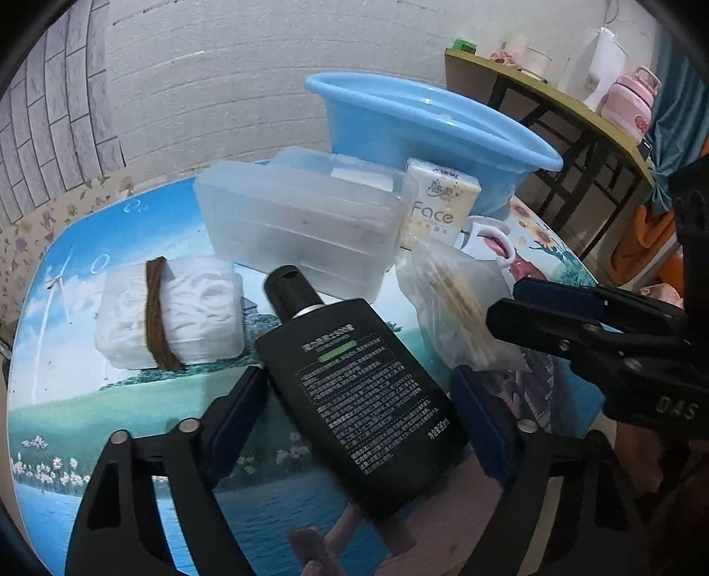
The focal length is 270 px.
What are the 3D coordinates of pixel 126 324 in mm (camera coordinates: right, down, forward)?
(-106, 13, 92)

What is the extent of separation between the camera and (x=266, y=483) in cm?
9.1

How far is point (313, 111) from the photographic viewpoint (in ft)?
1.89

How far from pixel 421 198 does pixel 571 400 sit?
0.17 meters

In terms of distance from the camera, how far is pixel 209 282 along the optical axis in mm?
128

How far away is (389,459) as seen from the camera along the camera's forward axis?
3.26 inches

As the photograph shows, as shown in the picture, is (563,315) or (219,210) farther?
(219,210)

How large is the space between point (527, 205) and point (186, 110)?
5.558ft

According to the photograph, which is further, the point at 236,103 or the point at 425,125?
the point at 236,103

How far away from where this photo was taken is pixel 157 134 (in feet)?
1.41

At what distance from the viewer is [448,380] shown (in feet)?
0.43

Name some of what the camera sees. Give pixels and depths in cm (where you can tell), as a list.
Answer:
- brown band (154,314)
- side shelf (554,102)
- black bottle (355,395): 9.5 cm
- clear plastic box (301,226)

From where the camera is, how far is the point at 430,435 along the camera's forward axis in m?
0.09

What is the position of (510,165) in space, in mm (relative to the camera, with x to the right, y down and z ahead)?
(105, -89, 148)

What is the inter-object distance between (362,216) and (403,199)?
0.03 m

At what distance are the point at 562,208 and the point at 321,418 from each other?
2.501ft

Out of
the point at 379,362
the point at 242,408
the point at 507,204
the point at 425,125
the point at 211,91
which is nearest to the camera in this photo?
the point at 242,408

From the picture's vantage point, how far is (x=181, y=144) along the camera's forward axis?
48.4cm
